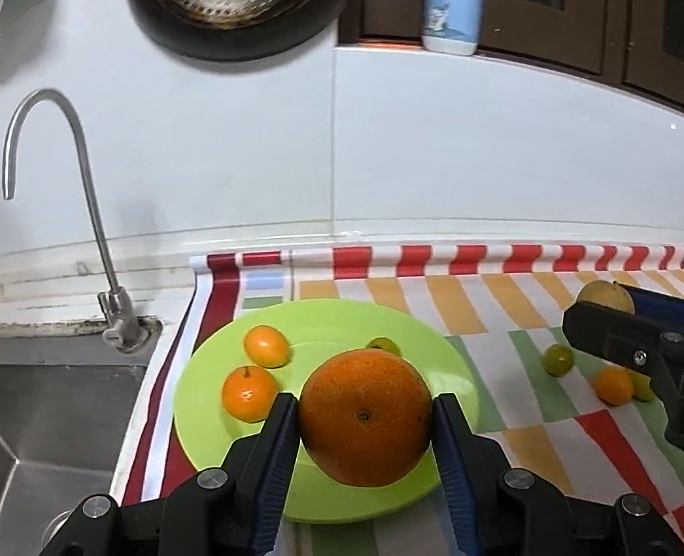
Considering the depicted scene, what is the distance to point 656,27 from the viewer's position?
0.373 metres

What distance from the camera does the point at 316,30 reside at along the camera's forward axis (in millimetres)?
323

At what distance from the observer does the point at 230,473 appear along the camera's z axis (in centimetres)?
8.0

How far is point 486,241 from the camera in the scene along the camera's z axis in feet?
1.461

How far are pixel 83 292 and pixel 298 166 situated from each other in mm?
302

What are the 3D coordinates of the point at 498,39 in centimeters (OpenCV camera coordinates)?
(18.5, -29.5, 40.2)

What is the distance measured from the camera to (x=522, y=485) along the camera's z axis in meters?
0.067

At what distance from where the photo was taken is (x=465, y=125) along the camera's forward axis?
15.46 inches

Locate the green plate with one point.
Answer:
[435, 381]

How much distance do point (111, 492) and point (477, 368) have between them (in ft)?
0.993

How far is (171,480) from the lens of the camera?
0.733ft

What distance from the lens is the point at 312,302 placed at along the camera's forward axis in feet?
1.227

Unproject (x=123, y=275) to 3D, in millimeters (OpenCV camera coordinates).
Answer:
(-257, -7, 425)

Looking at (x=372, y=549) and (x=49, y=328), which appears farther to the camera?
(x=49, y=328)

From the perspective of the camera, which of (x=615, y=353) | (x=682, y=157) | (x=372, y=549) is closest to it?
(x=615, y=353)

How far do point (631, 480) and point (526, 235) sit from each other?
1.054ft

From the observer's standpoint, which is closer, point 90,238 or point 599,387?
point 599,387

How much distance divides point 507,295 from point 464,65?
0.832 ft
